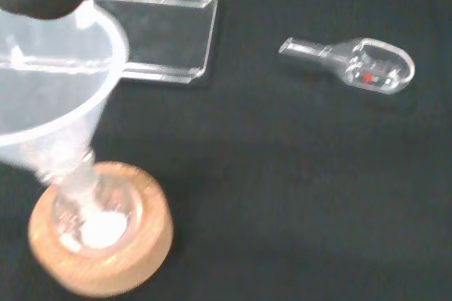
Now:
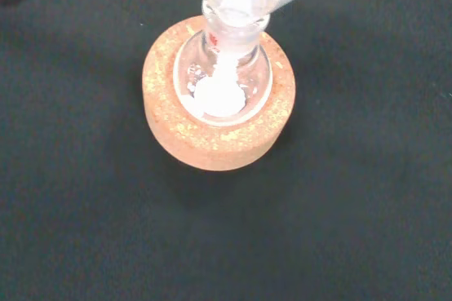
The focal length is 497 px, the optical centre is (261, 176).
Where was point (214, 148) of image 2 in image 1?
[96, 273]
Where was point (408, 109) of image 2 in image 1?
[285, 198]
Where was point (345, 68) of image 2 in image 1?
[224, 176]
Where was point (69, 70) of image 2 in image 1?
out of view
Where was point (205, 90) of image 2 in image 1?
[80, 226]
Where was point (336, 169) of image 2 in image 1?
[226, 265]
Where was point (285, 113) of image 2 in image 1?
[158, 229]
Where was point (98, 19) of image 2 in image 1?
[4, 191]
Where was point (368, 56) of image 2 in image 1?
[243, 162]
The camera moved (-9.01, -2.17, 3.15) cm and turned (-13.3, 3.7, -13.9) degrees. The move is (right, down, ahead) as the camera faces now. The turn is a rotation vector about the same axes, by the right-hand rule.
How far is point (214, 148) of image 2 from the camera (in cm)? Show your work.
Match in image 1: (96, 273)
Lens distortion: small
Without the rotation = (96, 273) rotated by (13.3, -3.7, 13.9) degrees = (56, 112)
Shift in x = 56 − 214 = -158 px
Pixels from centre = 56 − 261 = -205 px
Depth = (focal length × move right − pixels from centre × move ahead) / shift = (497 × (-9.01) − (-205) × 3.15) / (-158) = (-4477.97 − (-645.75)) / (-158) = -3832.22 / (-158) = 24.3 cm
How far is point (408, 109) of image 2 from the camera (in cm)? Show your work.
Match in image 1: (285, 198)
Lens distortion: small
Without the rotation = (285, 198) rotated by (13.3, -3.7, 13.9) degrees = (261, 84)
Shift in x = 261 − 408 = -147 px
Pixels from centre = 261 − 261 = 0 px
Depth = (focal length × move right − pixels from centre × move ahead) / shift = (497 × (-9.01) − 0 × 3.15) / (-147) = (-4477.97 − 0) / (-147) = -4477.97 / (-147) = 30.5 cm
